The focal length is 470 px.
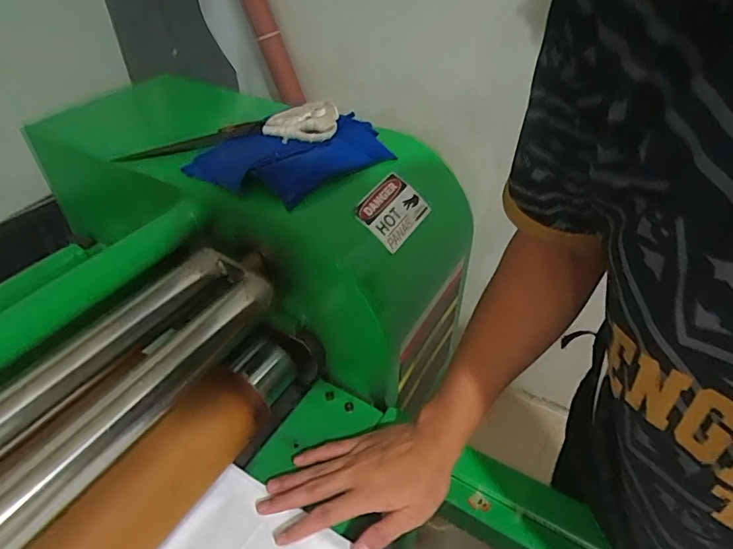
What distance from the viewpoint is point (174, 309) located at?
49.6cm

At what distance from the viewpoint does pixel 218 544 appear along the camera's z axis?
1.585ft

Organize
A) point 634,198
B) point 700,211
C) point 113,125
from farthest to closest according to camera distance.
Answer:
point 113,125 > point 634,198 > point 700,211

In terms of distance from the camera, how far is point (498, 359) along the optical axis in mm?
475

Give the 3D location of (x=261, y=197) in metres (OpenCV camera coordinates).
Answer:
(-0.117, -0.085, 0.527)

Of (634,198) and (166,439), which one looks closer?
(634,198)

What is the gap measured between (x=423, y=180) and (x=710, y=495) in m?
0.479

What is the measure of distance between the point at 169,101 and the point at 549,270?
67.0 cm

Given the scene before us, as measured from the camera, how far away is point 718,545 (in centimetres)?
26.3

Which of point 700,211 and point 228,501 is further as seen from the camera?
point 228,501

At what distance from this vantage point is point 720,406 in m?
0.227

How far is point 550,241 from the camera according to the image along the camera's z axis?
0.434 meters

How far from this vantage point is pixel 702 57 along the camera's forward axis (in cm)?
18.5

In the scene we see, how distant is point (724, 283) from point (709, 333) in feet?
0.095

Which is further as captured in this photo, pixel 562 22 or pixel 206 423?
pixel 206 423

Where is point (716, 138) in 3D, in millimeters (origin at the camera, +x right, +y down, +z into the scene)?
(139, -54, 188)

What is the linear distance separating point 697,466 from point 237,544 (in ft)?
1.393

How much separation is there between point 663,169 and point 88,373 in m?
0.472

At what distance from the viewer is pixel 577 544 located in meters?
0.495

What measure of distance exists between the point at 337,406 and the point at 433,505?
18.5 cm

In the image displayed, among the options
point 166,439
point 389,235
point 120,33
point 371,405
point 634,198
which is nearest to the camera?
point 634,198

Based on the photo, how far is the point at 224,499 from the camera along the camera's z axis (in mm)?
513

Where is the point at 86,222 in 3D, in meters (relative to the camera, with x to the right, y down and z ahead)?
(-0.463, -0.087, 0.785)
